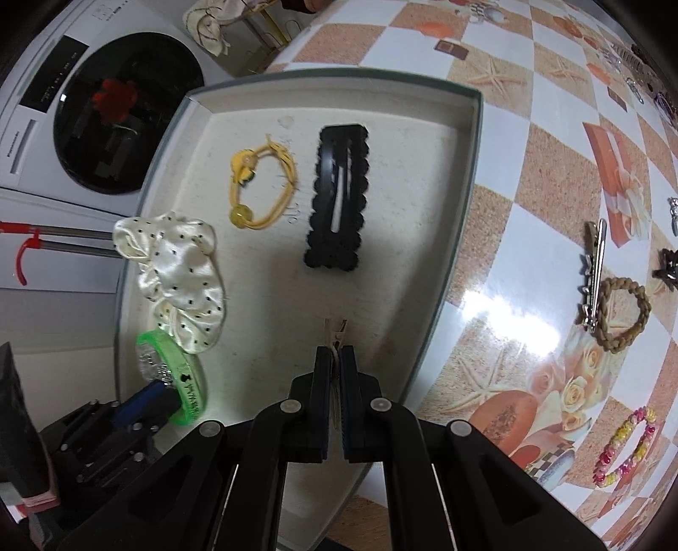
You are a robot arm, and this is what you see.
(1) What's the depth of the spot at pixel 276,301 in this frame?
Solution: roughly 14.3 centimeters
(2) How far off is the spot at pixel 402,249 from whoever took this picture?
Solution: roughly 12.5 centimeters
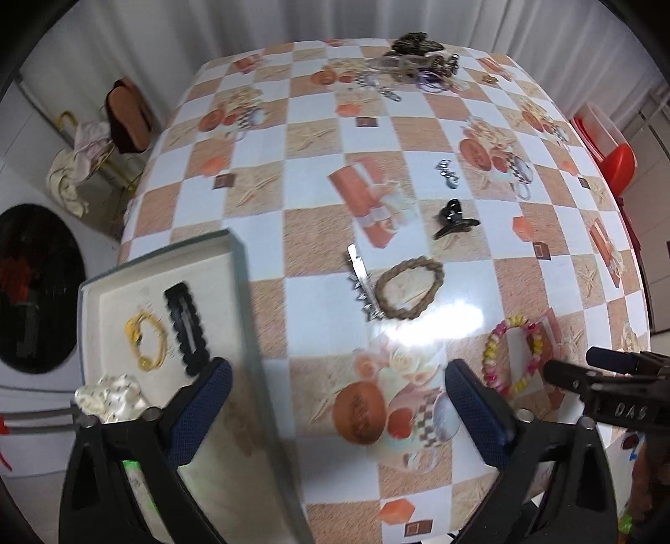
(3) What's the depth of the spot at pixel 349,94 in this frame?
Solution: roughly 28.2 centimeters
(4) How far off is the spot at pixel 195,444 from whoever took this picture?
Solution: roughly 6.9 centimeters
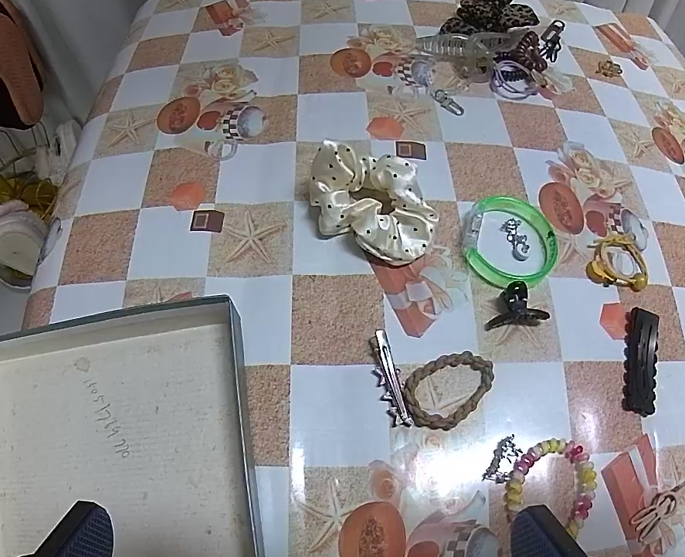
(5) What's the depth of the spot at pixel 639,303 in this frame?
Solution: roughly 33.4 centimeters
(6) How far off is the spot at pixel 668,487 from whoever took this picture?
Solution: roughly 26.6 centimeters
